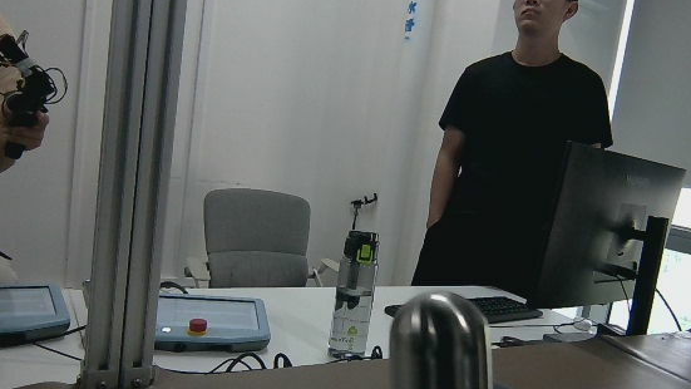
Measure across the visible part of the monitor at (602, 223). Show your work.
Physical size: about 31.6 cm
Edge pixels: (580, 305), (622, 155)
Apparent size = sqrt((622 - 580)^2 + (305 - 155)^2) = 156 px
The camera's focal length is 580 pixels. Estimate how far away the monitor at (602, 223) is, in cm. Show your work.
Distance = focal length * physical size / apparent size = 580 * 31.6 / 156 = 117.5 cm
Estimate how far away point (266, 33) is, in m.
2.520
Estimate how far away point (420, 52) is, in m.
2.628
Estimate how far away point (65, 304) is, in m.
1.043
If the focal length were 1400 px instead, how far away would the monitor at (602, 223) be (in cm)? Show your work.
Distance = focal length * physical size / apparent size = 1400 * 31.6 / 156 = 283.6 cm
